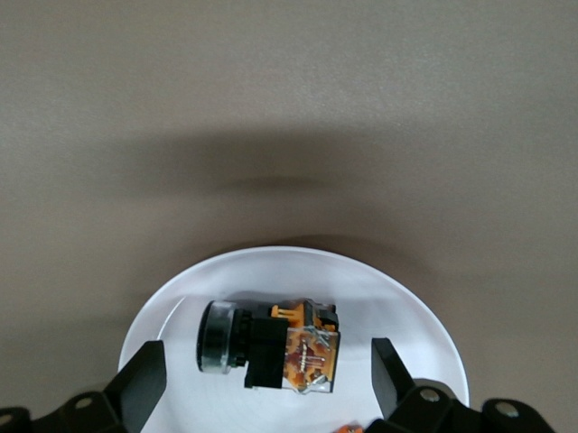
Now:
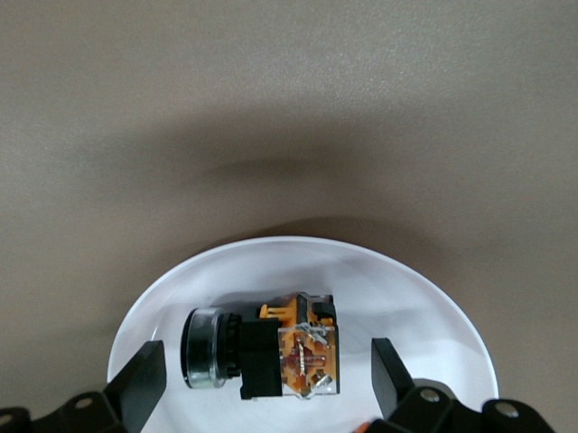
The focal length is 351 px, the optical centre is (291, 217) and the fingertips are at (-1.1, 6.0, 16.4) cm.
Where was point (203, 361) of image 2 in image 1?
[217, 348]
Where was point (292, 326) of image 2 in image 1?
[299, 327]
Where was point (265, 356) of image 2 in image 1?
[273, 350]
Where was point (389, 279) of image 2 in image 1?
[385, 295]
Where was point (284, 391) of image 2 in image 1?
[284, 384]
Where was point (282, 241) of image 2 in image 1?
[291, 251]
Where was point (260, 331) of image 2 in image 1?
[271, 328]
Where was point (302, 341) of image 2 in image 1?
[306, 342]
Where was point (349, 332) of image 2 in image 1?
[344, 340]
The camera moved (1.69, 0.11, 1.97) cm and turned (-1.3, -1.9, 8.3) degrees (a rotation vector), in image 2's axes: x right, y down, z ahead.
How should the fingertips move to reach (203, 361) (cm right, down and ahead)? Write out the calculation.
Match in image 1: (217, 348)
Lens distortion: small
Corrected for the turn = (217, 348) rotated by (1.3, 1.9, -8.3) degrees = (248, 347)
Parallax in x = 248 - 203 = 45 px
Pixels from centre = 248 - 291 = -43 px
Depth = (focal length · move right - pixels from centre · move ahead) / parallax = (351 · 1.69 - (-43) · 1.97) / 45 = (593.19 - (-84.71)) / 45 = 677.9 / 45 = 15.1 cm
Right of the camera = (x - centre x) · depth / focal length = (203 - 291) · 15.1 / 351 = -3.8 cm
Down from the camera = (y - centre y) · depth / focal length = (361 - 217) · 15.1 / 351 = 6.2 cm
Offset = (right, down, depth) - fingertips = (-3.8, 6.2, 15.1) - (-1.1, 6.0, 16.4) = (-2.7, 0.2, -1.3) cm
Between the fingers? maybe
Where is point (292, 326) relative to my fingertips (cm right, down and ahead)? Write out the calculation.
Match in image 1: (299, 327)
Lens distortion: small
Corrected for the turn = (299, 327) rotated by (1.3, 1.9, -8.3) degrees = (326, 315)
Parallax in x = 326 - 292 = 34 px
Pixels from centre = 326 - 291 = 35 px
Depth = (focal length · move right - pixels from centre · move ahead) / parallax = (351 · 1.69 - 35 · 1.97) / 34 = (593.19 - 68.95) / 34 = 524.24 / 34 = 15.4 cm
Right of the camera = (x - centre x) · depth / focal length = (292 - 291) · 15.4 / 351 = 0.0 cm
Down from the camera = (y - centre y) · depth / focal length = (326 - 217) · 15.4 / 351 = 4.8 cm
Offset = (right, down, depth) - fingertips = (0.0, 4.8, 15.4) - (-1.1, 6.0, 16.4) = (1.1, -1.2, -1.0) cm
Between the fingers? maybe
